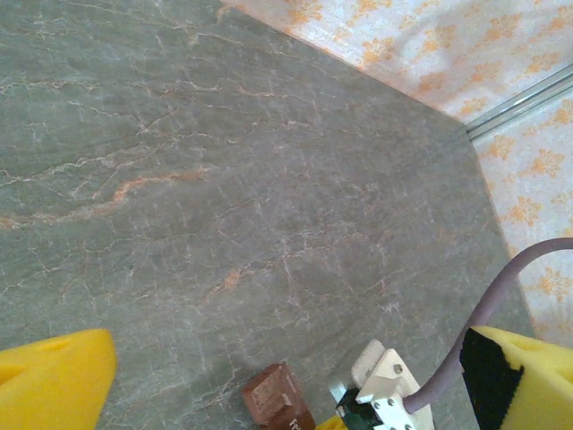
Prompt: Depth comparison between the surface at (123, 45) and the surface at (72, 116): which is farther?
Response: the surface at (123, 45)

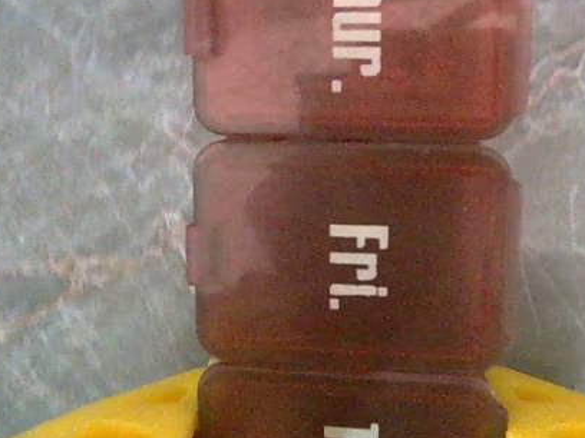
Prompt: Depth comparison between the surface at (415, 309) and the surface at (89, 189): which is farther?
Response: the surface at (89, 189)

